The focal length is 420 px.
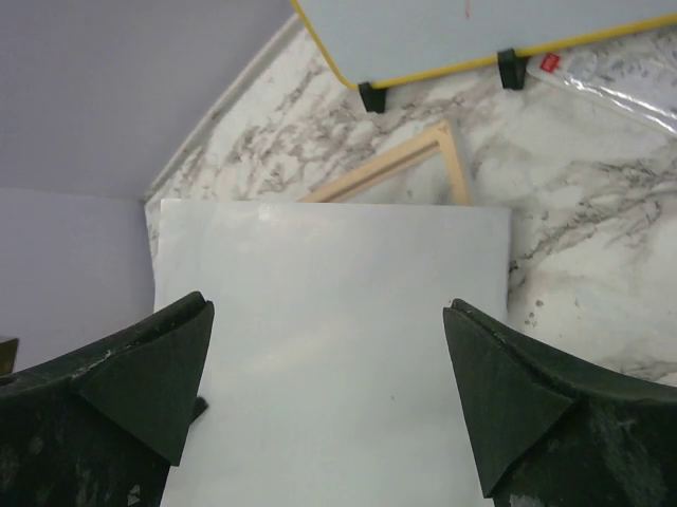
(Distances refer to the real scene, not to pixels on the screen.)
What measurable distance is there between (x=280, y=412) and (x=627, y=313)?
28.1 cm

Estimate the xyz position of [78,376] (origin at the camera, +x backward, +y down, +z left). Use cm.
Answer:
(-8.1, 2.4, 5.2)

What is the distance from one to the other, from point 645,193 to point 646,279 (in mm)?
61

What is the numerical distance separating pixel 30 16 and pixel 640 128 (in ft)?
2.134

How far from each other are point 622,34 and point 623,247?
157mm

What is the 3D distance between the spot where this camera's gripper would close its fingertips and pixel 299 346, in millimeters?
203

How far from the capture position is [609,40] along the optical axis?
0.306 metres

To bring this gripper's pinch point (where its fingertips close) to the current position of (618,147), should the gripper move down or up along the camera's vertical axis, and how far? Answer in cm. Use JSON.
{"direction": "up", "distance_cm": 10.1}

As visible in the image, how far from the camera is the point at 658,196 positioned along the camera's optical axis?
0.947 feet

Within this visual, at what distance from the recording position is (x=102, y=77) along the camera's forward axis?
0.605 metres

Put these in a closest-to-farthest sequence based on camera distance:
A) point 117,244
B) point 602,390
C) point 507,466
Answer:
1. point 602,390
2. point 507,466
3. point 117,244

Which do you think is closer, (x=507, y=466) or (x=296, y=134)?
(x=507, y=466)

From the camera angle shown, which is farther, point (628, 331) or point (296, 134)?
point (296, 134)

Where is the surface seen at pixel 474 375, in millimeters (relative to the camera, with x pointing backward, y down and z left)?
(-115, 33, -37)

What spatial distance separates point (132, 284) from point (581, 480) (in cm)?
97.1

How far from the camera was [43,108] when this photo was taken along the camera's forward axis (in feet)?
2.082

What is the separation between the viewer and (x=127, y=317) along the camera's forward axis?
0.869 meters

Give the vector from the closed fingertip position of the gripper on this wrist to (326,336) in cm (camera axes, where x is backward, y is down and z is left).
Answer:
(-18.8, 4.5, 0.7)

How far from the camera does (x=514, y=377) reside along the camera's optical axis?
0.288ft

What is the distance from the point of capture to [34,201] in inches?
32.46

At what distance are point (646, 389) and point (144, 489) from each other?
112 mm

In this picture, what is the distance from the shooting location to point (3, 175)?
766 mm

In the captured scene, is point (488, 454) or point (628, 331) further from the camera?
point (628, 331)

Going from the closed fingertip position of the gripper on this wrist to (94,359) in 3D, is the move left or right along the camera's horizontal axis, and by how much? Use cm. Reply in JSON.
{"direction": "left", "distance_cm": 4.9}

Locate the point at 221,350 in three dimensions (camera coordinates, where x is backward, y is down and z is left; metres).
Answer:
(-0.358, 0.081, 0.104)

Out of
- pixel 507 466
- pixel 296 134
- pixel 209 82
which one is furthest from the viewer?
pixel 209 82

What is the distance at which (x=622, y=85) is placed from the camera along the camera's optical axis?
30.2cm
